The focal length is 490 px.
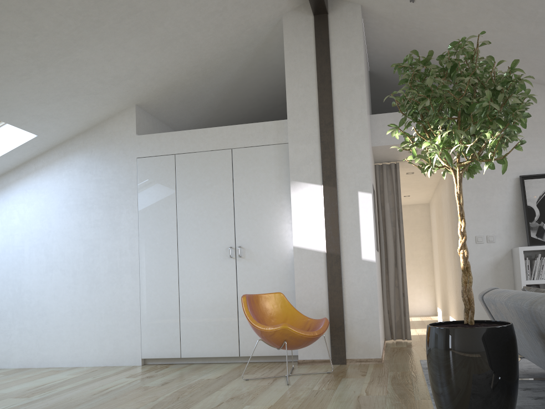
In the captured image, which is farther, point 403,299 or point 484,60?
point 403,299

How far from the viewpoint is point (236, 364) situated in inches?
195

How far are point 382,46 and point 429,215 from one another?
5085mm

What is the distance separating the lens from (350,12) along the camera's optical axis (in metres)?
5.06

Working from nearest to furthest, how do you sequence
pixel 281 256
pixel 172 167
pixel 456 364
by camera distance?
pixel 456 364 < pixel 281 256 < pixel 172 167

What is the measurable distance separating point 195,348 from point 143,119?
2653mm

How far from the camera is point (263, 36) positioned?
5.45m

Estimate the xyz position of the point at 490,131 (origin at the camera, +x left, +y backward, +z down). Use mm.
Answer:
(-1021, -2278, -344)

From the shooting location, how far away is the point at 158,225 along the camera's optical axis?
17.7 feet

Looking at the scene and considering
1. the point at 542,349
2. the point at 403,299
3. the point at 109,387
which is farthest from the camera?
the point at 403,299

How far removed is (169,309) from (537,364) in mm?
3593

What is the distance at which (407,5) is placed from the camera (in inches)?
187

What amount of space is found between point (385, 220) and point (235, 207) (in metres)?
2.10

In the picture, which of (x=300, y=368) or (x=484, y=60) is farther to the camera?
(x=300, y=368)

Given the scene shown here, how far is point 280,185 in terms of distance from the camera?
16.9 ft

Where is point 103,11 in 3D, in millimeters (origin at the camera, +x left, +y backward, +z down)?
(1353, -4227, -1543)

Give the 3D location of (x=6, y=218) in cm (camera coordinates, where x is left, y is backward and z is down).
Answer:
(302, -585, 17)

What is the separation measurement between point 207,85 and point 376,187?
2432mm

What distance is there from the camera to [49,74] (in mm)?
4670

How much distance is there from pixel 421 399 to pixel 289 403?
2.86 ft

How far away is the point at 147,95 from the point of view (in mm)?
5602

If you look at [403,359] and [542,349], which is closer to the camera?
[542,349]

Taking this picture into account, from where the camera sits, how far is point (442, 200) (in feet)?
24.6
